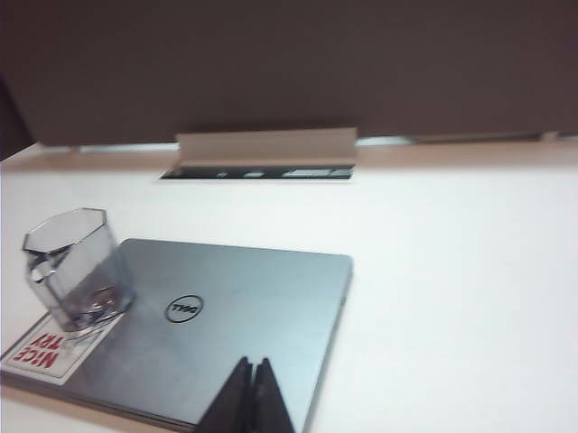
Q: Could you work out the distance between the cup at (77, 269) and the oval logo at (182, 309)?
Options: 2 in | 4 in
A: 4 in
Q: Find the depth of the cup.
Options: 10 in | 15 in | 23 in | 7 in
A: 15 in
